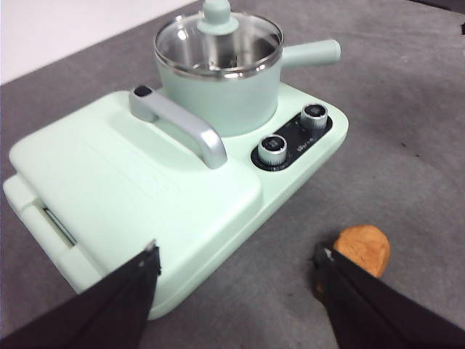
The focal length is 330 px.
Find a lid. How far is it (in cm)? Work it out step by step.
Location: (216, 43)
Edge pixels: (155, 39), (282, 39)
Size in the image = 282 - 155 = 127 px
Real size: about 15.2 cm
Distance = focal length * real size / size in the image = 330 * 15.2 / 127 = 39.5 cm
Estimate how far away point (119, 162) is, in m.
0.35
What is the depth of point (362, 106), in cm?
54.6
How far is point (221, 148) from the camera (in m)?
0.33
